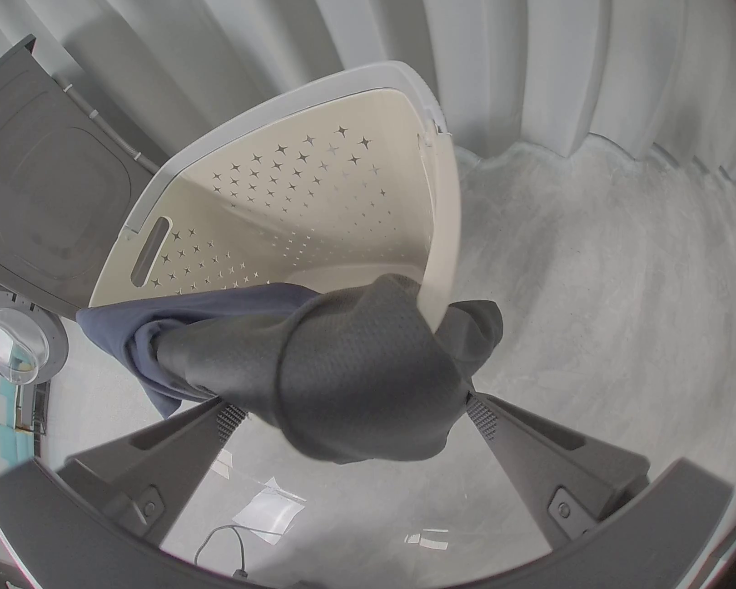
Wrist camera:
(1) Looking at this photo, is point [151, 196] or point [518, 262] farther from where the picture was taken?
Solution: Depth comparison of point [151, 196] and point [518, 262]: the farther is point [518, 262].
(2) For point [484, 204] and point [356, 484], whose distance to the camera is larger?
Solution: Measured from the camera, the farther of point [484, 204] and point [356, 484] is point [484, 204].
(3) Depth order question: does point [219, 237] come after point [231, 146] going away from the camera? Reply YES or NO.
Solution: YES
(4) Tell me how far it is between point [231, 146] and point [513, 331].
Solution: The direct distance between point [231, 146] and point [513, 331] works out to 51.4 centimeters.
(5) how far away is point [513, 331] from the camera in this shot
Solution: From where the picture was taken, point [513, 331] is about 37.4 centimeters away.
